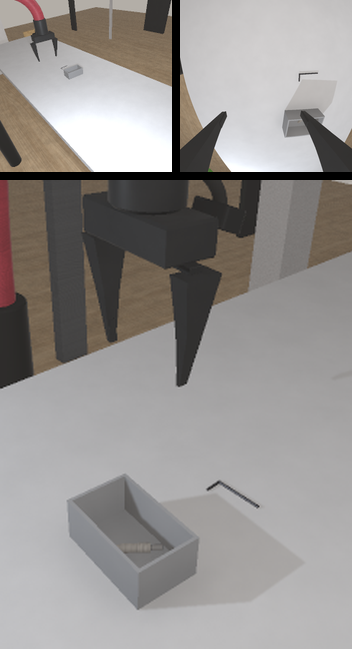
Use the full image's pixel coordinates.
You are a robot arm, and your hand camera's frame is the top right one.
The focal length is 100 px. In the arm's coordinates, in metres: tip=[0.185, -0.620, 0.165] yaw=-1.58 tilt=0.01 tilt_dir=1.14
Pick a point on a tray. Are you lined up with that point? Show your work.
Tray: at (300, 126)
Spot straight below the gripper: (262, 86)
Gap right in the image ≈ 0.115 m
Gap up in the image ≈ -0.126 m
Image right, in the arm's axes = (cos(yaw), sin(yaw)) = (cos(-1.58), sin(-1.58)) = (-0.009, -1.000)
Image up, in the arm's axes = (-sin(yaw), cos(yaw)) = (1.000, -0.009)
Move = gap right × image right + gap up × image up = 0.115 × (-0.009, -1.000) + (-0.126) × (1.000, -0.009) = (-0.127, -0.114) m
Target = tip + move = (0.185, -0.620) + (-0.127, -0.114) = (0.058, -0.734) m
Distance to move = √((-0.127)² + (-0.114)²) = 0.171 m
Lined up (within 0.02 m)? 0.171 ≥ 0.02, so no
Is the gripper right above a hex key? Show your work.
Hex key: at (305, 74)
Spot straight below the gripper: (262, 86)
Gap right in the image ≈ 0.103 m
Gap up in the image ≈ 0.034 m
Image right, in the arm's axes = (cos(yaw), sin(yaw)) = (cos(-1.58), sin(-1.58)) = (-0.009, -1.000)
Image up, in the arm's axes = (-sin(yaw), cos(yaw)) = (1.000, -0.009)
Move = gap right × image right + gap up × image up = 0.103 × (-0.009, -1.000) + 0.034 × (1.000, -0.009) = (0.033, -0.103) m
Target = tip + move = (0.185, -0.620) + (0.033, -0.103) = (0.218, -0.723) m
Distance to move = √(0.033² + (-0.103)²) = 0.108 m
Lined up (within 0.02 m)? 0.108 ≥ 0.02, so no
